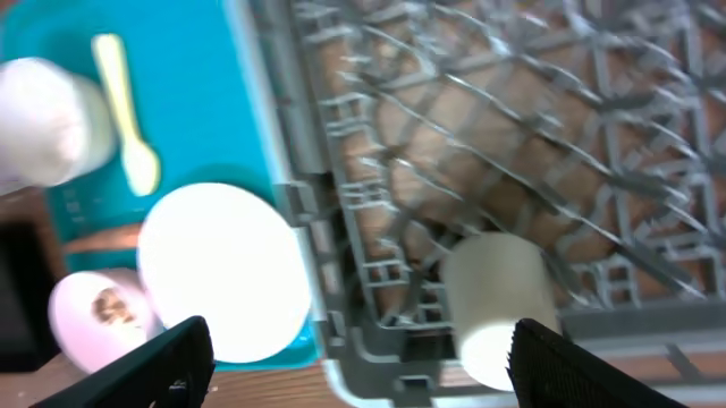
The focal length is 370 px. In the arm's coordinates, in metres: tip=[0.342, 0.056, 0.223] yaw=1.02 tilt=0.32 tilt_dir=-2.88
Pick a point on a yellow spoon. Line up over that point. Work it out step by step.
Yellow spoon: pixel (140, 159)
Spot straight below the gripper: (424, 190)
Gap right in the picture ≈ -0.282 m
Gap up in the picture ≈ 0.019 m
Picture right, in the arm's axes = (cos(yaw), sin(yaw)) = (cos(1.02), sin(1.02)) = (0.523, 0.852)
Picture up, in the arm's axes = (-sin(yaw), cos(yaw)) = (-0.852, 0.523)
Move = gap right × picture right + gap up × picture up = -0.282 × (0.523, 0.852) + 0.019 × (-0.852, 0.523) = (-0.164, -0.230) m
Target = tip + move = (0.342, 0.056) + (-0.164, -0.230) = (0.178, -0.174) m
Distance to move = √((-0.164)² + (-0.230)²) = 0.282 m
Lined up before the move (within 0.02 m)? 0.282 ≥ 0.02, so no
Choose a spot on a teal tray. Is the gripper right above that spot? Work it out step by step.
Teal tray: pixel (195, 91)
Spot straight below the gripper: (424, 190)
Gap right in the picture ≈ -0.219 m
Gap up in the picture ≈ 0.085 m
Picture right, in the arm's axes = (cos(yaw), sin(yaw)) = (cos(1.02), sin(1.02)) = (0.523, 0.852)
Picture up, in the arm's axes = (-sin(yaw), cos(yaw)) = (-0.852, 0.523)
Move = gap right × picture right + gap up × picture up = -0.219 × (0.523, 0.852) + 0.085 × (-0.852, 0.523) = (-0.187, -0.142) m
Target = tip + move = (0.342, 0.056) + (-0.187, -0.142) = (0.155, -0.086) m
Distance to move = √((-0.187)² + (-0.142)²) = 0.235 m
Lined up (within 0.02 m)? 0.235 ≥ 0.02, so no
